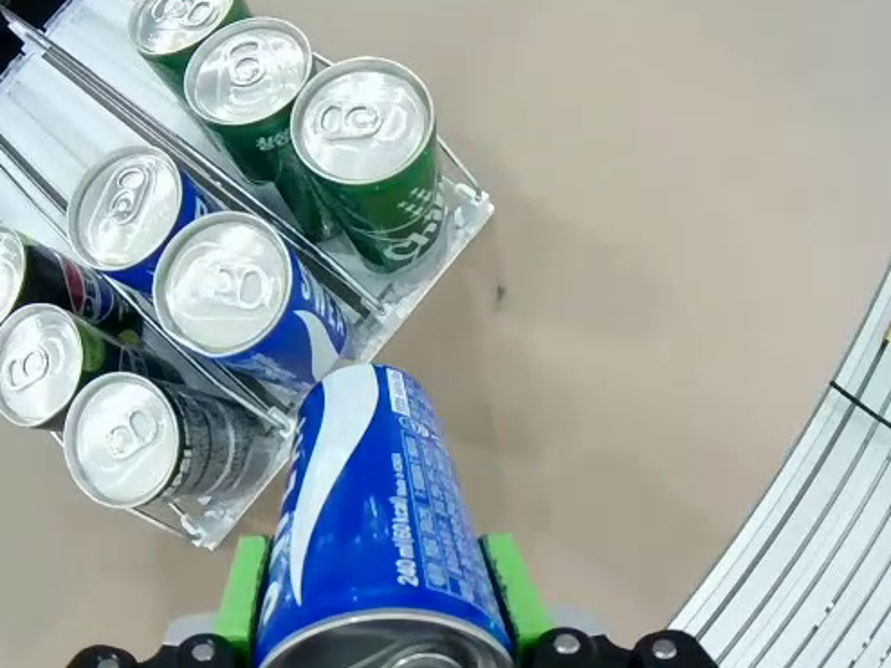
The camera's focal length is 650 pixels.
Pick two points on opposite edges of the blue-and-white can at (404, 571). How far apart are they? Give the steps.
Real size ≈ 4.4 cm
Endpoints: (266, 571), (489, 571)
Apparent size = 489 - 266 = 223 px
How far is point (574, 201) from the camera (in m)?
0.352
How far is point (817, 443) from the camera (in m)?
0.438
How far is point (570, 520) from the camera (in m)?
0.330
